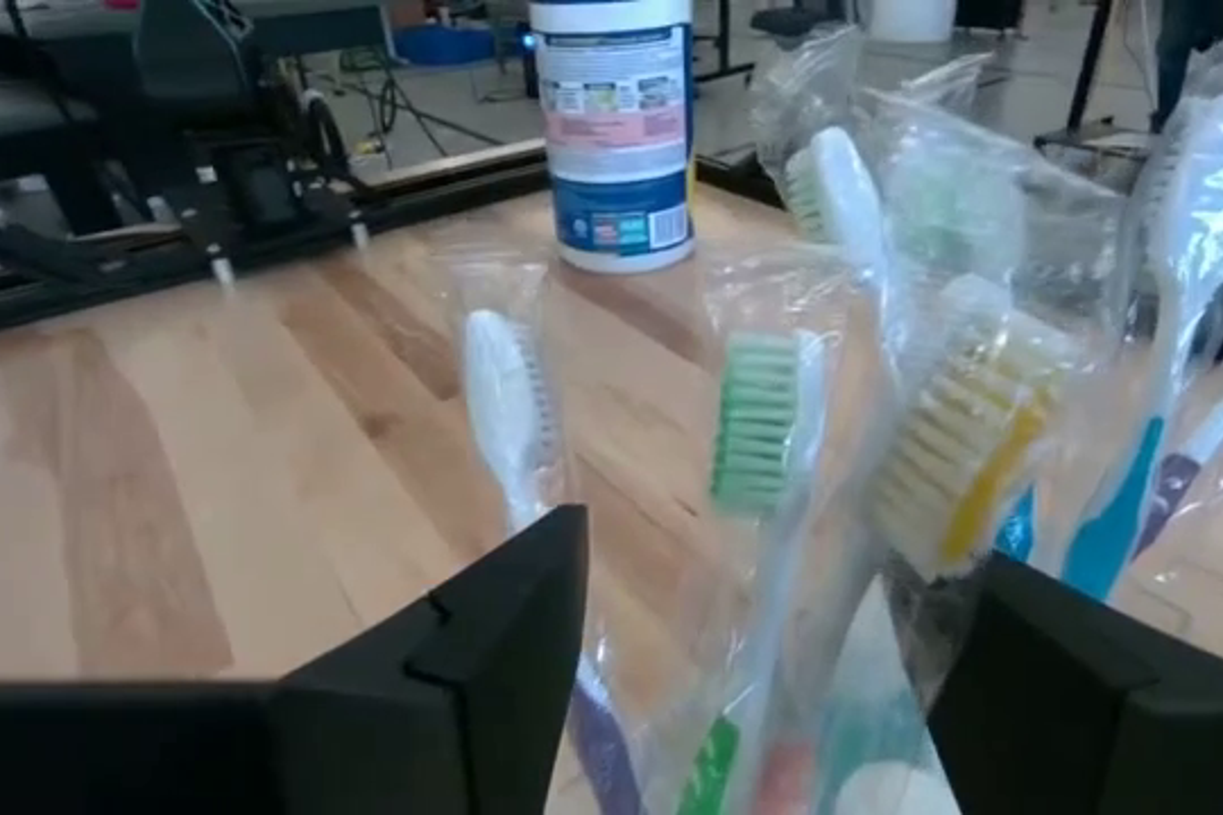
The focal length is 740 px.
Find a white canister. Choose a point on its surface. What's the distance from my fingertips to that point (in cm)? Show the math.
Where the fingertips would meet: pixel (736, 536), depth ≈ 10.9 cm
White canister: pixel (612, 46), depth ≈ 45.5 cm
Forward = object depth − fingertip depth = 45.5 − 10.9 = 34.6 cm
Right of the fingertips ≈ -4.3 cm
Down from the fingertips ≈ -24.4 cm
Total distance = √(forward² + right² + down²) = √(34.6² + (-4.3)² + (-24.4)²) = 42.6 cm
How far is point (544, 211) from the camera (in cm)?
66.5
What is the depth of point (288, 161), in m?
0.58
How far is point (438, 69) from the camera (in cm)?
527.1
